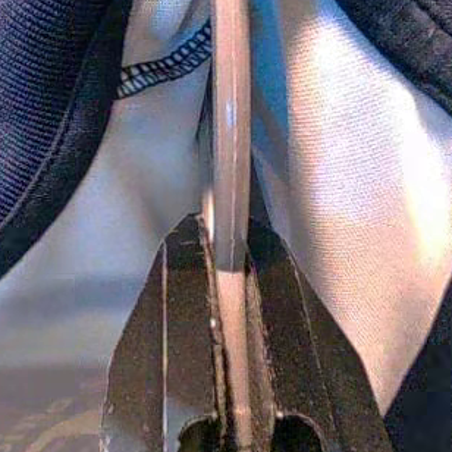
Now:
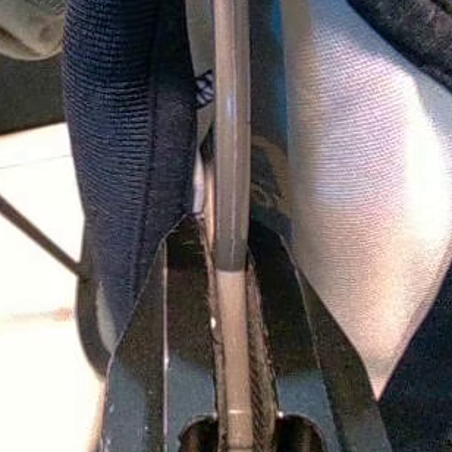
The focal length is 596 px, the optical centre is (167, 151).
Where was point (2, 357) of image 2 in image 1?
hidden
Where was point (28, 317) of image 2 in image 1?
hidden
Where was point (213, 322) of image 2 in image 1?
on the gripper
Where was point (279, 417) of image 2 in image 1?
on the gripper
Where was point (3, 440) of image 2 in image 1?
out of view
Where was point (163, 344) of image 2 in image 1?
on the gripper
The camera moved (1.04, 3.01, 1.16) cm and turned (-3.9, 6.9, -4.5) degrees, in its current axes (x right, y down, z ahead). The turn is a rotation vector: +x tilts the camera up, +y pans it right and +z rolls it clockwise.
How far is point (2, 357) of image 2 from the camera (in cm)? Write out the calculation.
In image 1: hidden, so can't triangulate
Depth ≈ 97.3 cm
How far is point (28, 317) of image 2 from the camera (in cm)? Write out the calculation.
In image 1: hidden, so can't triangulate
Depth ≈ 99.6 cm
